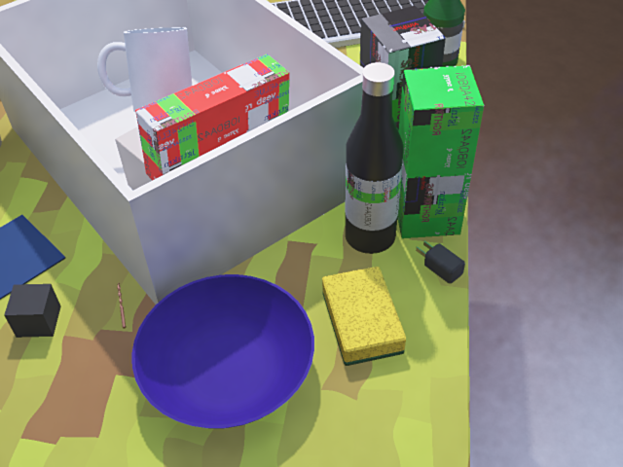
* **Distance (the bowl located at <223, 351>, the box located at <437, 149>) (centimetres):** 30.5
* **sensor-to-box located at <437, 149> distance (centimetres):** 78.7
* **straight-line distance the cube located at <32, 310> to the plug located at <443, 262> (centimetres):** 43.7
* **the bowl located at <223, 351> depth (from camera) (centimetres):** 78.4
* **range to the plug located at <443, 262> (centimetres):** 83.1
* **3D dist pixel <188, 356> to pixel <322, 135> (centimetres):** 27.5
